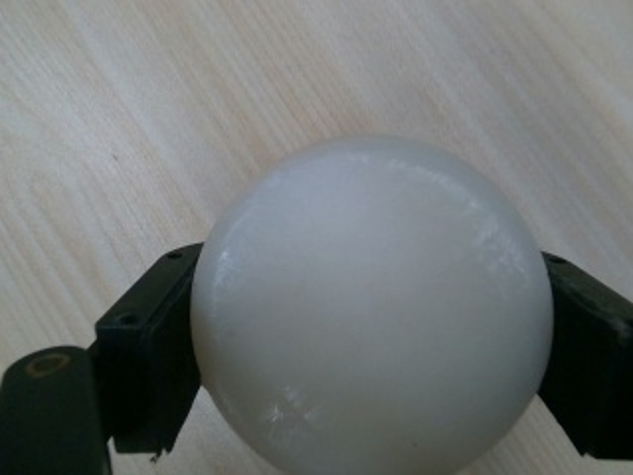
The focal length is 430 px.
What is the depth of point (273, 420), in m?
0.07
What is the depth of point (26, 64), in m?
0.13
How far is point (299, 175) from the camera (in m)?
0.07
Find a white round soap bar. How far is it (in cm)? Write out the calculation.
Position in the image: (372, 299)
Endpoints: (192, 305), (550, 305)
Size in pixels = 550 − 192 = 358 px
Physical size ≈ 6.4 cm
Depth = focal length × physical size / size in pixels = 430 × 6.4 / 358 = 7.7 cm
